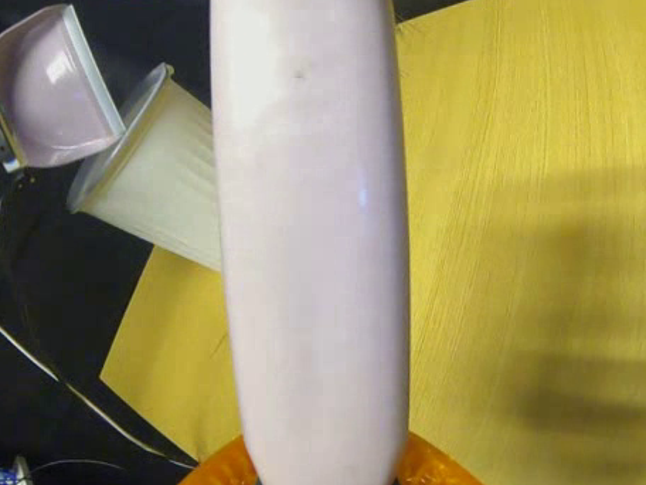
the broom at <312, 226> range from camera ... 8.4 cm.
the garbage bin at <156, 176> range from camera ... 44.5 cm.
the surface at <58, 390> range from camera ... 116.0 cm.
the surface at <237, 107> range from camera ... 8.5 cm.
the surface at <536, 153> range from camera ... 38.4 cm.
